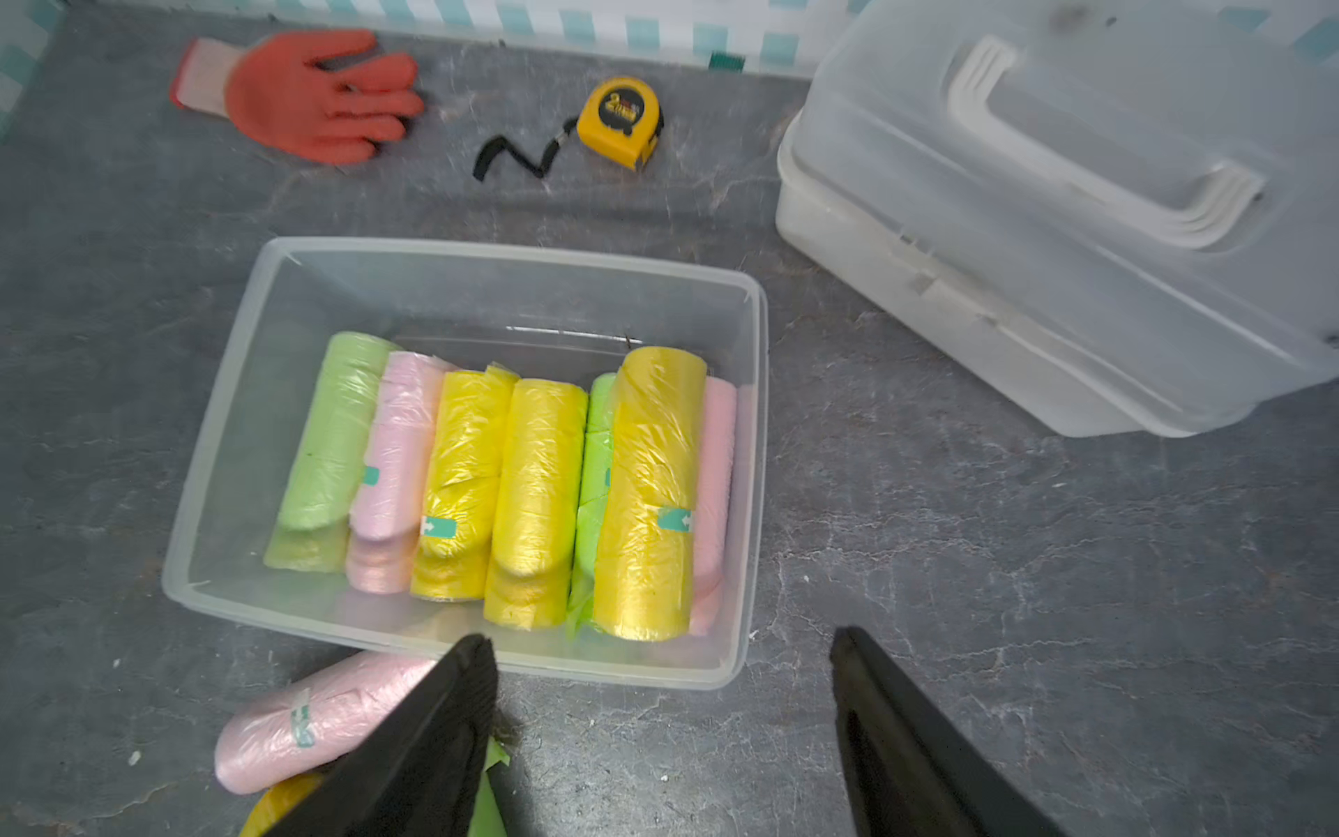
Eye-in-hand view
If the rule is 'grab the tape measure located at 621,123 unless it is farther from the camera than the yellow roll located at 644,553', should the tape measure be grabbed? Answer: no
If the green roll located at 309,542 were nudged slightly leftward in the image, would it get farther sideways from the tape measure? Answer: yes
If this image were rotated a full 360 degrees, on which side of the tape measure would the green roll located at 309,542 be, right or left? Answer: left
